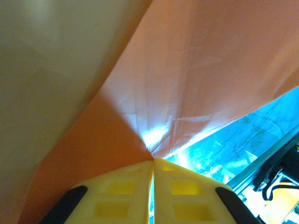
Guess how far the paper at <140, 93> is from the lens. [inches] 2.7 inches
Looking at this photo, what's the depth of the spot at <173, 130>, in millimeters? 90 millimeters
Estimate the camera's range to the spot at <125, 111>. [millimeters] 68 millimeters
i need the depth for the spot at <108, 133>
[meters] 0.068 meters
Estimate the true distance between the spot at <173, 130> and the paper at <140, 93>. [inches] 1.2 inches
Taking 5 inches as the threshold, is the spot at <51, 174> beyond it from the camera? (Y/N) N
